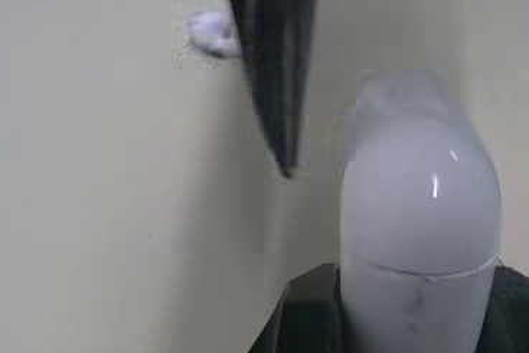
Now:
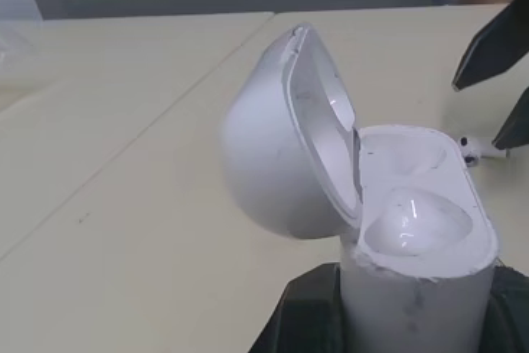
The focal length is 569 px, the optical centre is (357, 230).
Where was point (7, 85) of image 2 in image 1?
out of view
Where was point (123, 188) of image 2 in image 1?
out of view
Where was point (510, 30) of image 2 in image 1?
out of view
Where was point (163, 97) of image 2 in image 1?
out of view
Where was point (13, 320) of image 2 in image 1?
out of view
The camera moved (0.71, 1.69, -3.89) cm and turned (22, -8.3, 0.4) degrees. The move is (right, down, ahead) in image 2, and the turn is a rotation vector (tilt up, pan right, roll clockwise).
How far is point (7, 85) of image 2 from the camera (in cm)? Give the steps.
Match in image 1: out of view, so can't triangulate
Estimated depth: about 48.2 cm
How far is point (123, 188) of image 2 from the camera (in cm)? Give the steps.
Match in image 1: out of view, so can't triangulate
Estimated depth: about 33.0 cm
